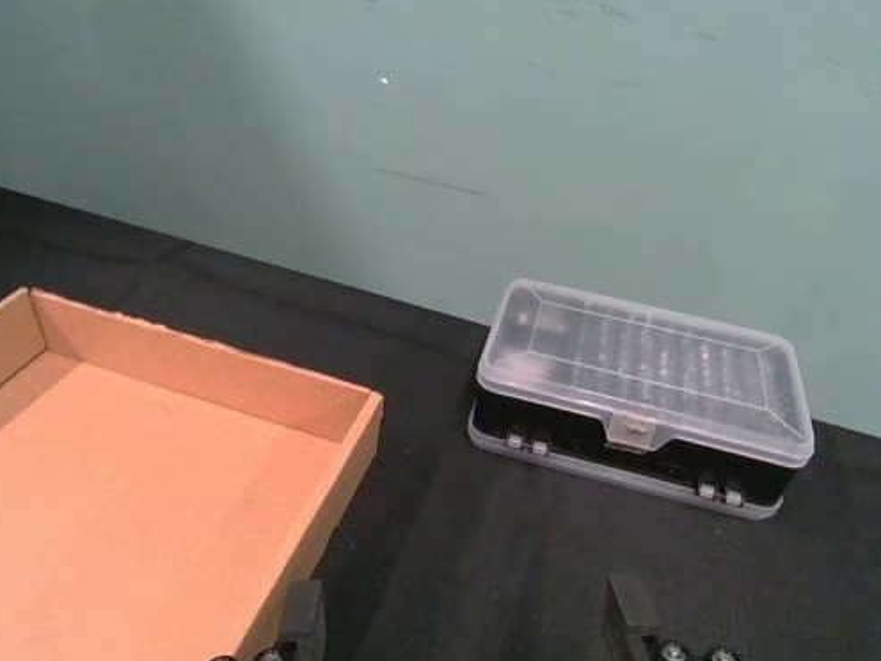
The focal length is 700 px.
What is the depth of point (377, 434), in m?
0.34
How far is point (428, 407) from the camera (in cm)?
37.6
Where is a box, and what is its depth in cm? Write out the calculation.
Pixel: (649, 398)
Edges: (482, 357), (813, 440)
Span in the image = sqrt((813 - 482)**2 + (440 - 357)**2) = 341 px
Physical span ~ 15.2 cm
Depth = focal length * physical span / span in the image = 700 * 15.2 / 341 = 31.2 cm
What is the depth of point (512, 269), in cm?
70.0
